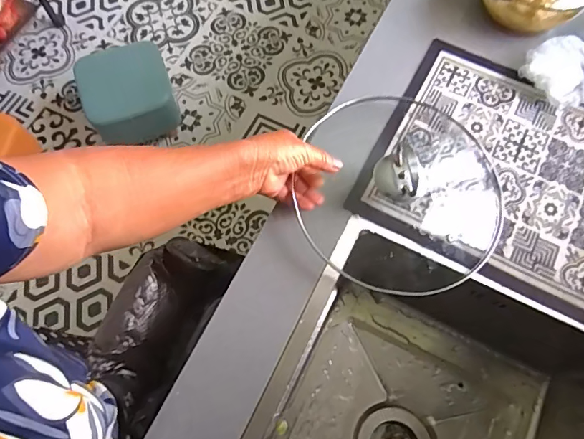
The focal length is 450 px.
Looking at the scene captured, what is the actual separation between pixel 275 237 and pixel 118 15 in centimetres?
160.3

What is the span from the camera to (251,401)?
48.1 cm

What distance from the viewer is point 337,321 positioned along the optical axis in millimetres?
708

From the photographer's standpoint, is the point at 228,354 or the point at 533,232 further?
the point at 533,232

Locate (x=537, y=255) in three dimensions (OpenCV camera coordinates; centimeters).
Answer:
(29.7, 4.4, 54.7)

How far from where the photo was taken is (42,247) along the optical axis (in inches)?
12.81

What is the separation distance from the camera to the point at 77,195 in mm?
358

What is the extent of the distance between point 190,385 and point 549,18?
2.173ft

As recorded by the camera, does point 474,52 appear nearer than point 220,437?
No

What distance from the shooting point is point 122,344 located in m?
0.553

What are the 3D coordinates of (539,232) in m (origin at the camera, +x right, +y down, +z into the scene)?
(0.304, 0.015, 0.558)

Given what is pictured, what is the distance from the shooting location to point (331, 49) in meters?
1.692

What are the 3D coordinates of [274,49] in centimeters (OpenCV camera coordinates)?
(-6.9, -64.4, 168.7)

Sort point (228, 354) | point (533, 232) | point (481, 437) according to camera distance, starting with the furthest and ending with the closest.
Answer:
1. point (481, 437)
2. point (533, 232)
3. point (228, 354)

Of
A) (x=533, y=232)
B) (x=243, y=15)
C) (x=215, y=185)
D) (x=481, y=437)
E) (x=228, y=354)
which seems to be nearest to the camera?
(x=215, y=185)

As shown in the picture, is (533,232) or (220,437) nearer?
(220,437)

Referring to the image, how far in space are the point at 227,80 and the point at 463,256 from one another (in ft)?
4.238

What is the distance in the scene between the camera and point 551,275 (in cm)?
53.8

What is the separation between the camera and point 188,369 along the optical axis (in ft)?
1.634

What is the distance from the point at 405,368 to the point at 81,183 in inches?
21.32

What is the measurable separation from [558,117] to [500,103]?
0.254 ft

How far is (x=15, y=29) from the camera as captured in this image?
1.575 m

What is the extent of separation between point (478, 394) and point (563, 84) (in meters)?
0.454
